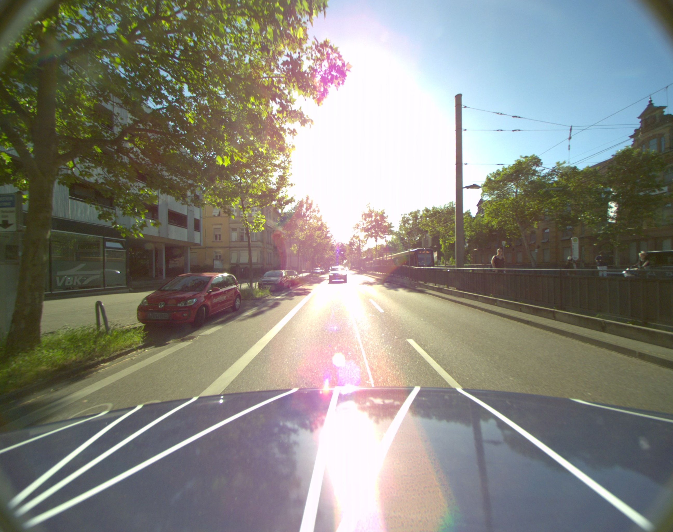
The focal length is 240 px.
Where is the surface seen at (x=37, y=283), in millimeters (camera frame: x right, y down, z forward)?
(-4798, 231, 3773)

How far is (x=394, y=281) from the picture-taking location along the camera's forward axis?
69.6 feet

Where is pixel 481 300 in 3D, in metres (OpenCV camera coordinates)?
(5.01, 1.10, 8.24)

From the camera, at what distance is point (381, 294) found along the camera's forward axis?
13.1 metres

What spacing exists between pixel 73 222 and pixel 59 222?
63 cm

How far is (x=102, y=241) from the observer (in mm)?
13799

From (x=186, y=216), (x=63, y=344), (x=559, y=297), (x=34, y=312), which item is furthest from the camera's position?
(x=186, y=216)

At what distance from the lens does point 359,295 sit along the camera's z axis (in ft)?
44.6

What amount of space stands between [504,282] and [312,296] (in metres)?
9.58

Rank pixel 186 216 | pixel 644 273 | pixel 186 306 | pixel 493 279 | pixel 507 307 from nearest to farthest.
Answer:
pixel 186 306
pixel 507 307
pixel 493 279
pixel 644 273
pixel 186 216

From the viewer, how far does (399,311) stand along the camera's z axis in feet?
28.1

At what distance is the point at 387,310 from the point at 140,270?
120 feet

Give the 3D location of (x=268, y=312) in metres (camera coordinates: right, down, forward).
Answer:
(-2.76, 1.72, 9.33)

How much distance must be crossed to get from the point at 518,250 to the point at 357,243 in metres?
38.3

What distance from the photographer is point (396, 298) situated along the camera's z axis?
464 inches

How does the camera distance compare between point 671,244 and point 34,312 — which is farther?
point 671,244

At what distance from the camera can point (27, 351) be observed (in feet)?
12.1

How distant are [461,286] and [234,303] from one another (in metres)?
9.03

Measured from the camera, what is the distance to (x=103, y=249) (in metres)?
13.8

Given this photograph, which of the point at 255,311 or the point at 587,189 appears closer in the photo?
the point at 255,311

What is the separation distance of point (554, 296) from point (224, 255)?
138ft

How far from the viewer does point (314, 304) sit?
1096 cm
